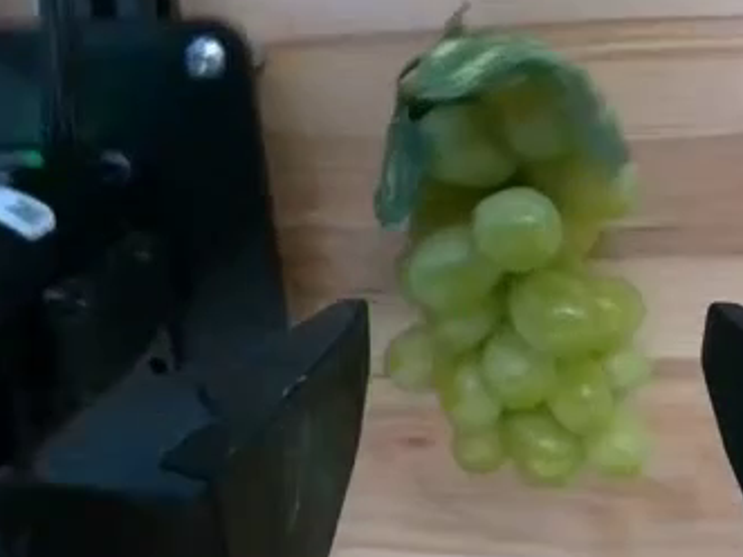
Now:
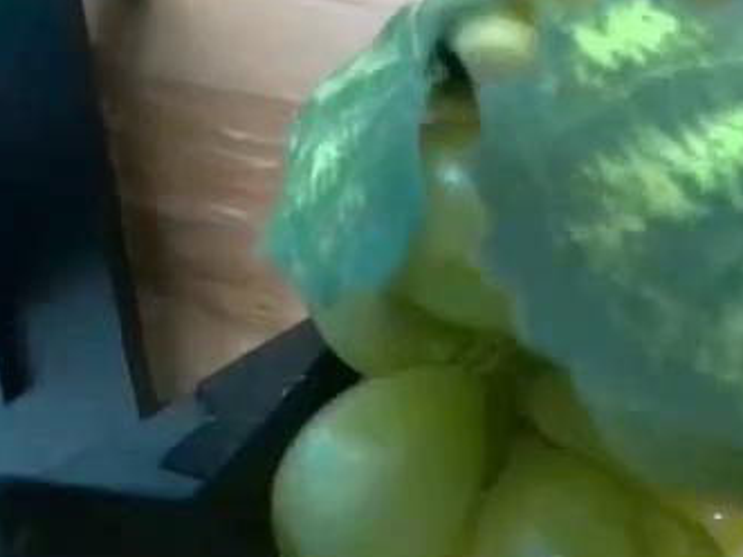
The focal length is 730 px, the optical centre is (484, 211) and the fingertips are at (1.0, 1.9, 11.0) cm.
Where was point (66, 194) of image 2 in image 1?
[237, 213]
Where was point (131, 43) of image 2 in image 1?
[258, 112]
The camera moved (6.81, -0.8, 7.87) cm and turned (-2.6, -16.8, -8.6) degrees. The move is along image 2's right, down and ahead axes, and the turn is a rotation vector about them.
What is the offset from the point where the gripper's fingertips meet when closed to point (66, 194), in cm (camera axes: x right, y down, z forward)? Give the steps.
Match in image 1: (237, 213)
Lens distortion: small
With the camera's turn undone = (237, 213) rotated by (2.6, 16.8, 8.6) degrees = (464, 161)
Disparity in x = 464 - 66 = 398 px
Pixels from centre = 464 - 484 = -20 px
Depth = (focal length * move right - pixels from centre * move ahead) / disparity = (730 * 6.81 - (-20) * 7.87) / 398 = (4971.3 - (-157.4)) / 398 = 5128.7 / 398 = 12.9 cm
Right of the camera = (x - centre x) * depth / focal length = (66 - 484) * 12.9 / 730 = -7.4 cm
Down from the camera = (y - centre y) * depth / focal length = (194 - 211) * 12.9 / 730 = -0.3 cm
From the fingertips = (right, down, depth) - fingertips = (-7.4, -0.3, 12.9) - (1.0, 1.9, 11.0) = (-8.4, -2.2, 1.9) cm
Between the fingers? no
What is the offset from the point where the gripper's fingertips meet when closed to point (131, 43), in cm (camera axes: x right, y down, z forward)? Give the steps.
Match in image 1: (258, 112)
Lens distortion: small
With the camera's turn undone = (258, 112) rotated by (2.6, 16.8, 8.6) degrees = (496, 67)
Disparity in x = 496 - 131 = 365 px
Pixels from centre = 496 - 484 = 12 px
Depth = (focal length * move right - pixels from centre * move ahead) / disparity = (730 * 6.81 - 12 * 7.87) / 365 = (4971.3 - 94.44) / 365 = 4876.86 / 365 = 13.4 cm
Right of the camera = (x - centre x) * depth / focal length = (131 - 484) * 13.4 / 730 = -6.5 cm
Down from the camera = (y - centre y) * depth / focal length = (43 - 211) * 13.4 / 730 = -3.1 cm
From the fingertips = (right, down, depth) - fingertips = (-6.5, -3.1, 13.4) - (1.0, 1.9, 11.0) = (-7.5, -5.0, 2.4) cm
Between the fingers? no
